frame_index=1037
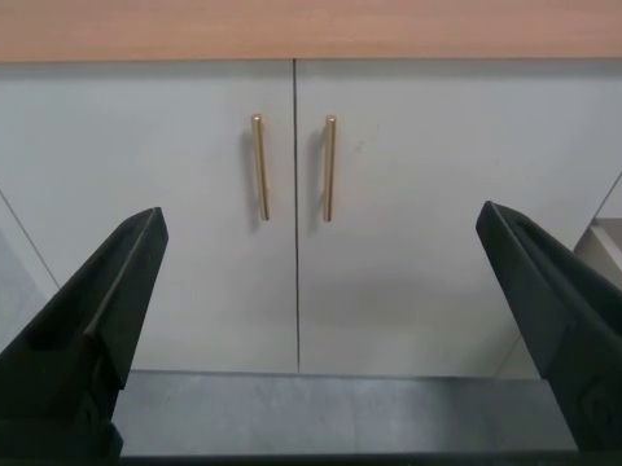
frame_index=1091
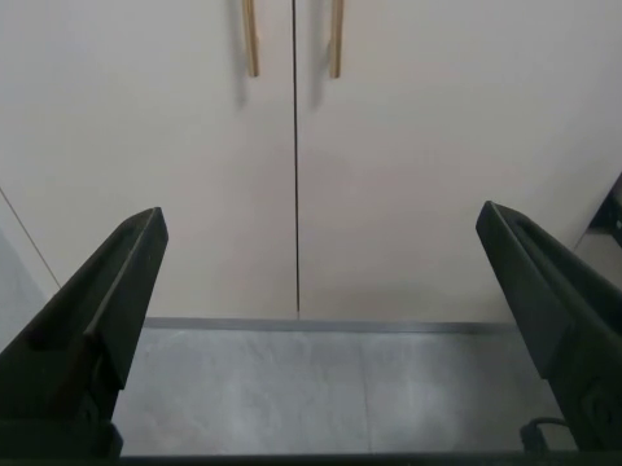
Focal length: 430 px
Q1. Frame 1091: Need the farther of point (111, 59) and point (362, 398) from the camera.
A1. When point (111, 59) and point (362, 398) are compared by camera distance, the farther is point (362, 398).

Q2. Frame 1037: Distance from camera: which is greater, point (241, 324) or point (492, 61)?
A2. Looking at point (241, 324) and point (492, 61), the one further back is point (241, 324).

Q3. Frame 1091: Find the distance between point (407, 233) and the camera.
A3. The depth at point (407, 233) is 59.4 centimeters.

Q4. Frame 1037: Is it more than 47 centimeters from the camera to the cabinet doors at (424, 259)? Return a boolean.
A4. true

